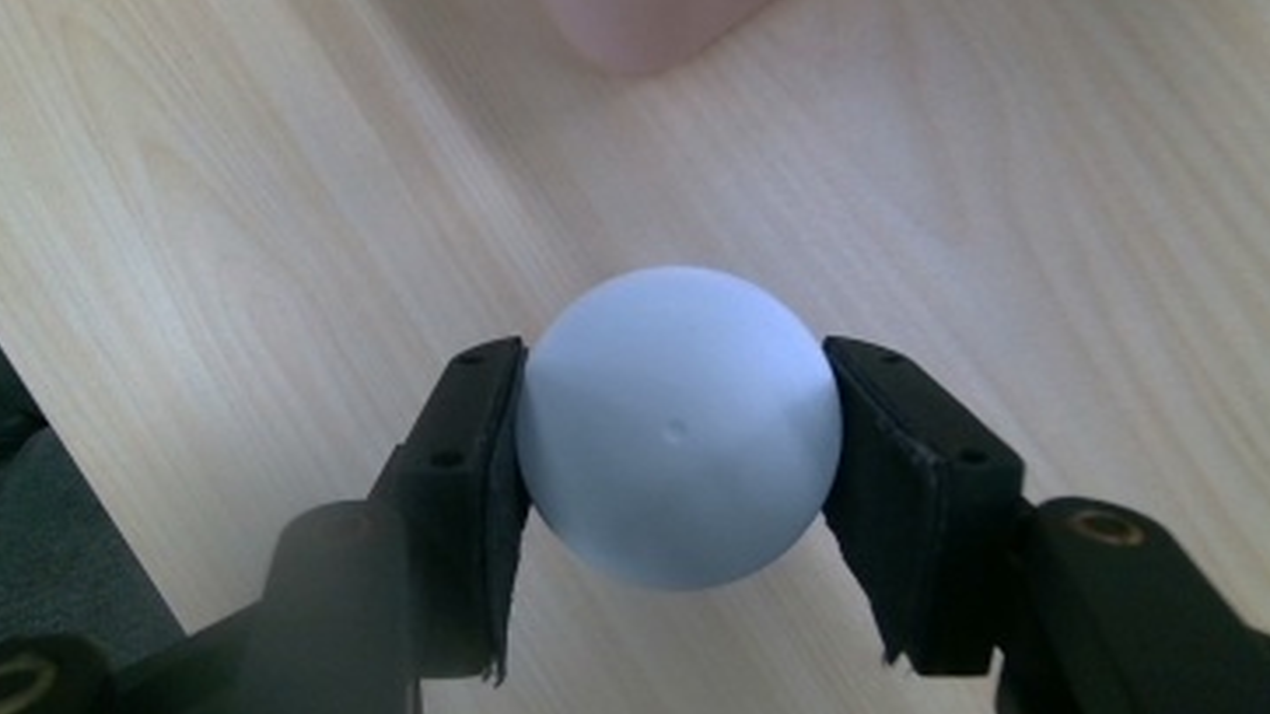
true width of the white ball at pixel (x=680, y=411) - 4 centimeters
